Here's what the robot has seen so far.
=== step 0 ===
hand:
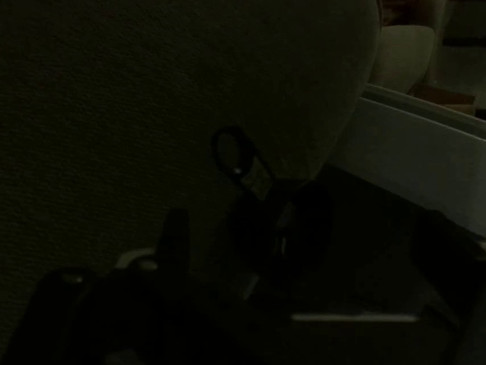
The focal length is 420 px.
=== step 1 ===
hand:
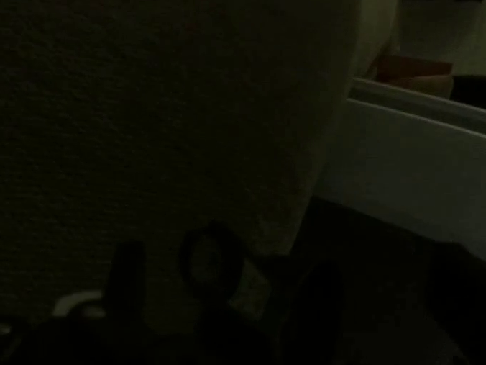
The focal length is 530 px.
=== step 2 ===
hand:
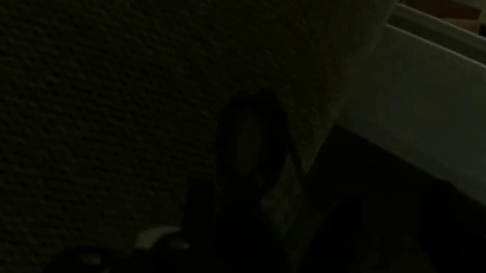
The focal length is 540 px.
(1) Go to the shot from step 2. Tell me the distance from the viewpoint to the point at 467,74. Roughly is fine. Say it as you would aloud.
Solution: Forty-two centimetres.
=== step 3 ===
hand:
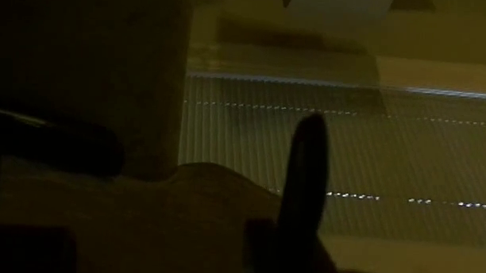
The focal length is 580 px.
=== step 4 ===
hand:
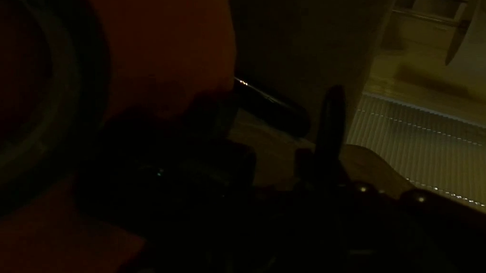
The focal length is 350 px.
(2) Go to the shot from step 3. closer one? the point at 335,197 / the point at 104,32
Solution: The point at 104,32.
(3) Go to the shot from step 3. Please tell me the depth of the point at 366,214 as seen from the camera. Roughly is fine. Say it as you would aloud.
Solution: One hundred twenty-five centimetres.
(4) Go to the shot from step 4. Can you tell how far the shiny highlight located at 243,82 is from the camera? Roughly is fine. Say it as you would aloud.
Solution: Forty-nine centimetres.
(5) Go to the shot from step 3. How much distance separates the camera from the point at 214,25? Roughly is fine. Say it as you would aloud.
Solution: One hundred sixty-nine centimetres.
